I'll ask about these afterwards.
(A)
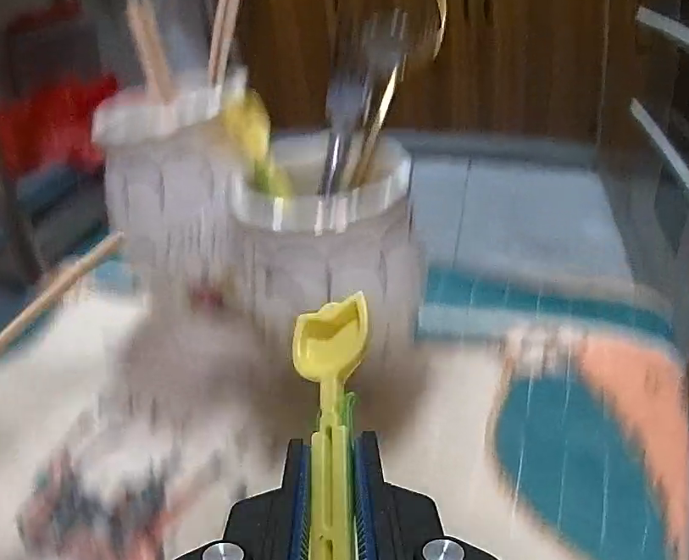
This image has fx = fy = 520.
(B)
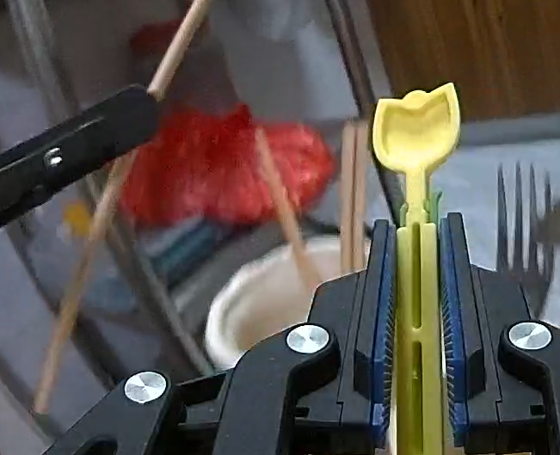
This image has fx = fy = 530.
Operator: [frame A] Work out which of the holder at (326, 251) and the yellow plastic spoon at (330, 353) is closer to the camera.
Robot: The yellow plastic spoon
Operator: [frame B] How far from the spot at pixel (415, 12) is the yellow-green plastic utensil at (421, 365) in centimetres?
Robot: About 165 cm
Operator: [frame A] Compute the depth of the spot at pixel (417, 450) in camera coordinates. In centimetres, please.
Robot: About 22 cm
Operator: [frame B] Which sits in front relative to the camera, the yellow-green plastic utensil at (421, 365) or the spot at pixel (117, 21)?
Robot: The yellow-green plastic utensil at (421, 365)
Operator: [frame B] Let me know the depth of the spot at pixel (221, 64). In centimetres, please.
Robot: About 92 cm
